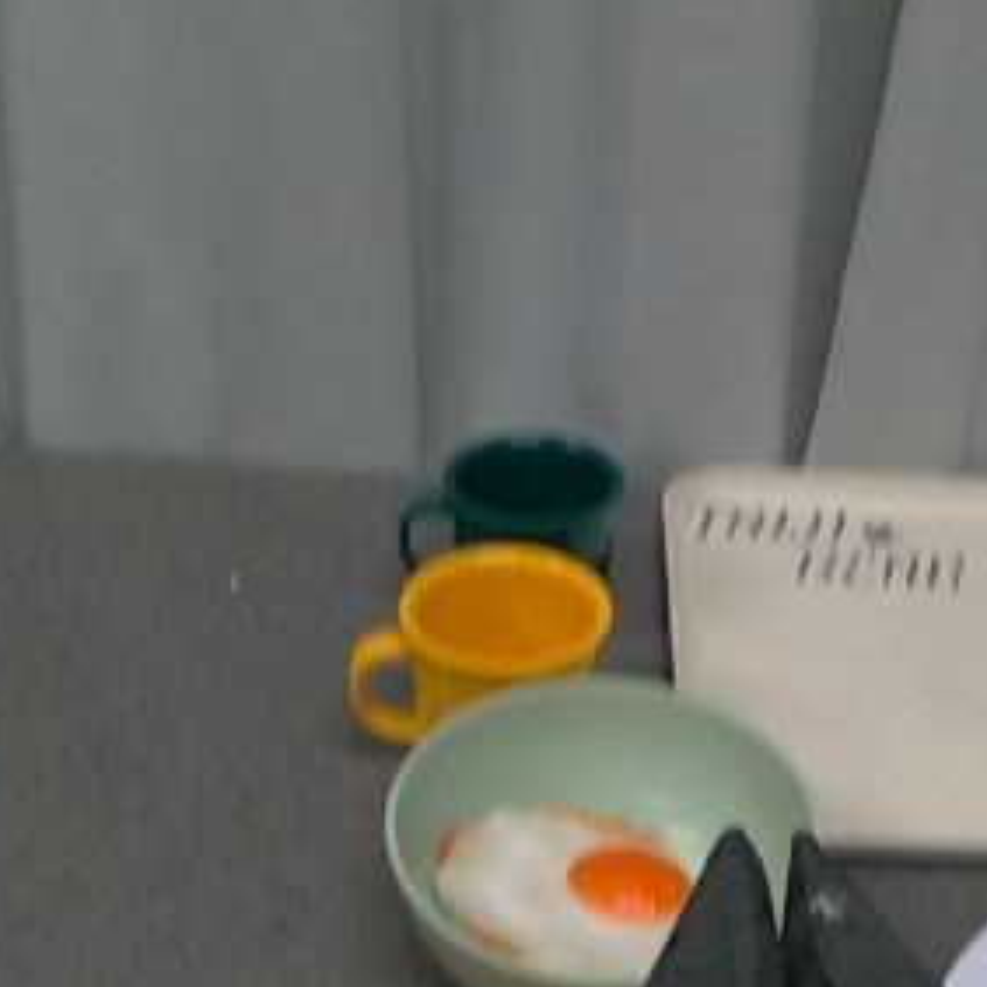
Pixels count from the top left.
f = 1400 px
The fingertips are 10.7 in off the table.
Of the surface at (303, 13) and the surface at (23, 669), the surface at (23, 669) is lower.
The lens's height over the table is 13.4 in.
